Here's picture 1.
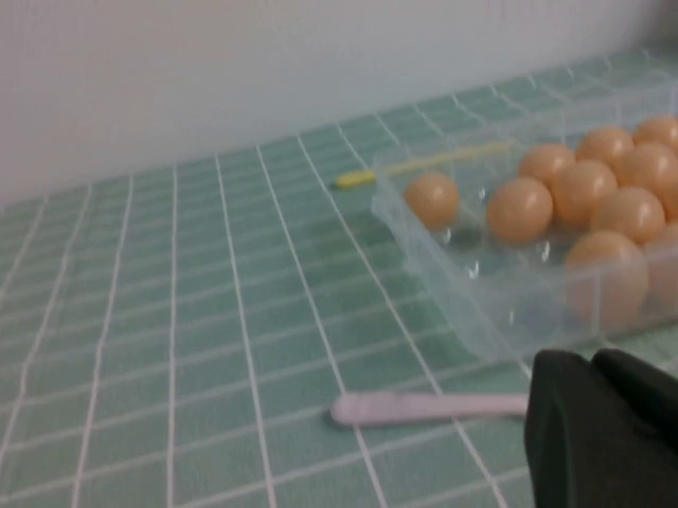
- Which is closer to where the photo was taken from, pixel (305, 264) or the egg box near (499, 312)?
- It looks like the egg box near (499, 312) is nearer.
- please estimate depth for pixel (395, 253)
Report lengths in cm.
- I'd estimate 50.8 cm.
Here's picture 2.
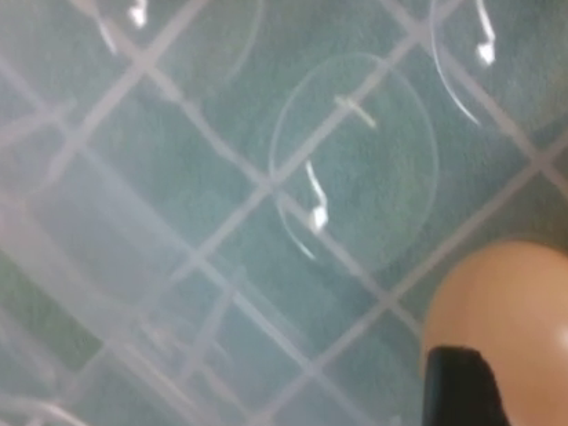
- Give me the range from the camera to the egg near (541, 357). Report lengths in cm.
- Close to 15.3 cm.
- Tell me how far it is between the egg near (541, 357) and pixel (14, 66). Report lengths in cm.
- Approximately 13.5 cm.
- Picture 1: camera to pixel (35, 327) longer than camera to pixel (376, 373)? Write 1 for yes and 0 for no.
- 1
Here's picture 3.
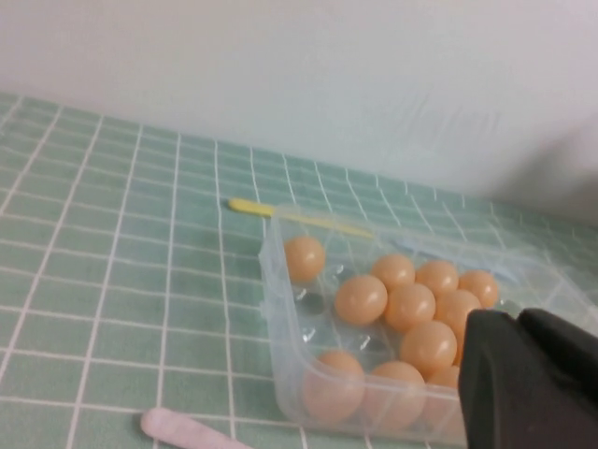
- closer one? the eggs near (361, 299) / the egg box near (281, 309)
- The egg box is closer.
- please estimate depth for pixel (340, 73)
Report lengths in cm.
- Around 73.9 cm.
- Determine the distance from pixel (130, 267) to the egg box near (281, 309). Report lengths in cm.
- They're about 16.1 cm apart.
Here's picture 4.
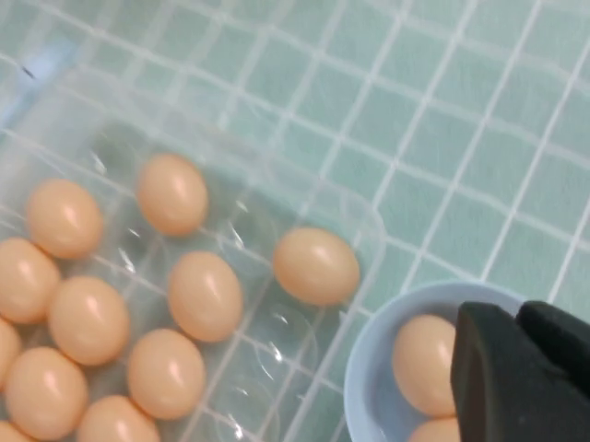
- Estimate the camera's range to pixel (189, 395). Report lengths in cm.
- Maybe 30.9 cm.
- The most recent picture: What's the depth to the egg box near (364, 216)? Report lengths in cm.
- Close to 34.6 cm.
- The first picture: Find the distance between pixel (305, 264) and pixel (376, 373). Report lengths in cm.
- About 15.3 cm apart.
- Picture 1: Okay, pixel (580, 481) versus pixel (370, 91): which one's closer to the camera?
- Pixel (580, 481) is closest.
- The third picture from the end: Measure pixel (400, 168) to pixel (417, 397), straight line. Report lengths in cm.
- 5.8 cm or so.
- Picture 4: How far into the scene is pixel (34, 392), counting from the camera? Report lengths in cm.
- I'd estimate 30.5 cm.
